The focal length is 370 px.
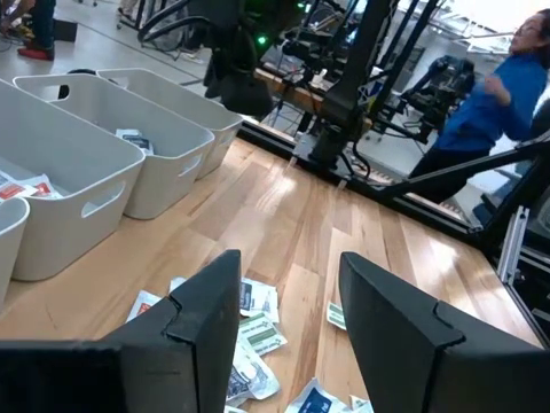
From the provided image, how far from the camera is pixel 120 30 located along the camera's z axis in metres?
4.293

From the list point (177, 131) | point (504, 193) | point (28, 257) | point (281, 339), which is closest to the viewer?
point (28, 257)

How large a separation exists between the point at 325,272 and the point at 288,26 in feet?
0.970

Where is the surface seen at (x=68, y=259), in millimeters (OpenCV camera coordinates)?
(-170, 44, 296)

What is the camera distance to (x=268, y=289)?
37.9cm

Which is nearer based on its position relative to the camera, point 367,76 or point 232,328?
point 232,328

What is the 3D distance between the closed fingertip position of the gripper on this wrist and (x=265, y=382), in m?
0.206

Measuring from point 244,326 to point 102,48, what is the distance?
409.2 cm

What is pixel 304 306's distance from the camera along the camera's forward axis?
0.384m

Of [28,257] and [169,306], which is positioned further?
[28,257]

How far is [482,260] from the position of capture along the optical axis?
2.393ft

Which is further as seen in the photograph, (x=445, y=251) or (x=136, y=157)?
(x=445, y=251)

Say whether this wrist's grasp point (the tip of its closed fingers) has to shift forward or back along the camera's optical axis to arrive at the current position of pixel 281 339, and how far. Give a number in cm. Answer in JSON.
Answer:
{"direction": "forward", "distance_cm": 21.9}

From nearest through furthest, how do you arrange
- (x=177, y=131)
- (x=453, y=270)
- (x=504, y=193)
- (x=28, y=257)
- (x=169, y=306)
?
(x=169, y=306) < (x=28, y=257) < (x=177, y=131) < (x=453, y=270) < (x=504, y=193)

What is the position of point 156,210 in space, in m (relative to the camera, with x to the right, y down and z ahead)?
(-0.131, 0.005, 0.404)

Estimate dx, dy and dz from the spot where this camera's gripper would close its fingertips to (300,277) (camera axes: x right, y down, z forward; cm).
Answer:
(2.4, 6.1, 31.7)

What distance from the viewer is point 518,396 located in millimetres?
44

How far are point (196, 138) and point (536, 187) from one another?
0.648 metres

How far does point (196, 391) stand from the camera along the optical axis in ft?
0.200

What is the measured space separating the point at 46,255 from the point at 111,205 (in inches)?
2.77

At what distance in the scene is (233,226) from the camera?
46.2 cm

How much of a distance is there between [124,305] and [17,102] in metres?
0.238

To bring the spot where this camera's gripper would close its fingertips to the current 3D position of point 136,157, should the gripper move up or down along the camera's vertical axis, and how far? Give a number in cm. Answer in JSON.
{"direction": "up", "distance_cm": 6.7}

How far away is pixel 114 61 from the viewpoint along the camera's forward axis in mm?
3430

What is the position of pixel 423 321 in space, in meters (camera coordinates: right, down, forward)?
(0.026, 0.020, 0.067)

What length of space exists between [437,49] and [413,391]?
3.403 metres

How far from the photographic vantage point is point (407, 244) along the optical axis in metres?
0.640
